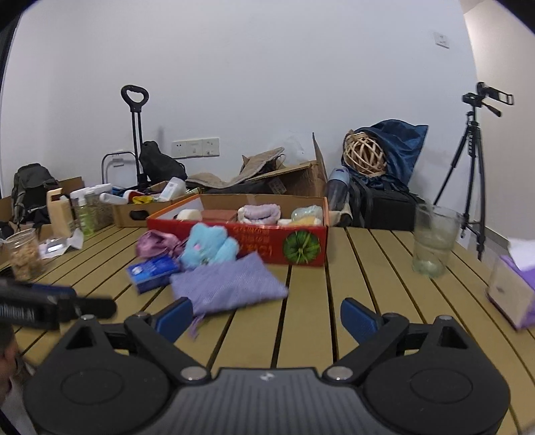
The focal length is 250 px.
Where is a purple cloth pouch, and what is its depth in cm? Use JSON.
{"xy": [154, 243], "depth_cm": 37.7}
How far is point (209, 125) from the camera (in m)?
1.081
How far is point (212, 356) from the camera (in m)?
0.225
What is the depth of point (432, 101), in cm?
87.1
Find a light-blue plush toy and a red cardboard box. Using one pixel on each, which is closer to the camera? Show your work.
Light-blue plush toy: pixel (209, 245), depth ≈ 34.7 cm
Red cardboard box: pixel (279, 245), depth ≈ 38.8 cm
Depths: 34.7 < 38.8
Closer: light-blue plush toy
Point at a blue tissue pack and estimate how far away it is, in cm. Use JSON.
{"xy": [151, 274], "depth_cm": 32.6}
